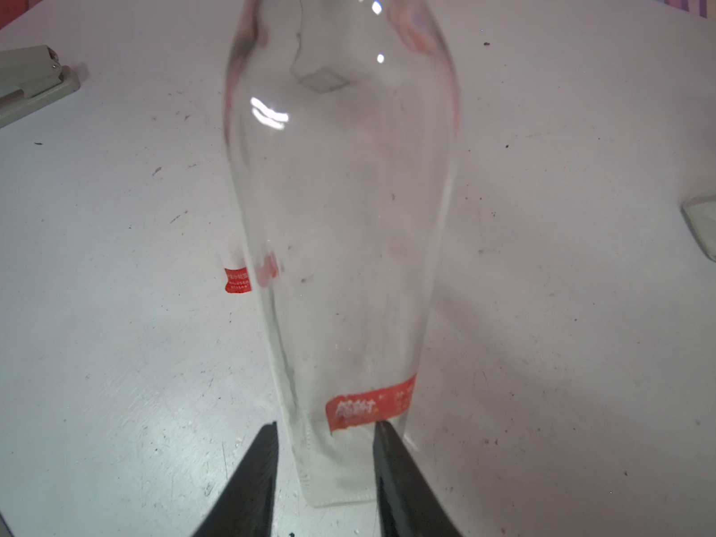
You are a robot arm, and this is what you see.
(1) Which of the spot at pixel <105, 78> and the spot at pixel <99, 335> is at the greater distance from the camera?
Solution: That would be the spot at pixel <105, 78>.
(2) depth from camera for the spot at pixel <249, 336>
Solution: Depth: 224mm.
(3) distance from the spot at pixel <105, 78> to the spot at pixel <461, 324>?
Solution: About 439mm, straight-line.
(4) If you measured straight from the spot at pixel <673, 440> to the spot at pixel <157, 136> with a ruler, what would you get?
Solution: roughly 470mm
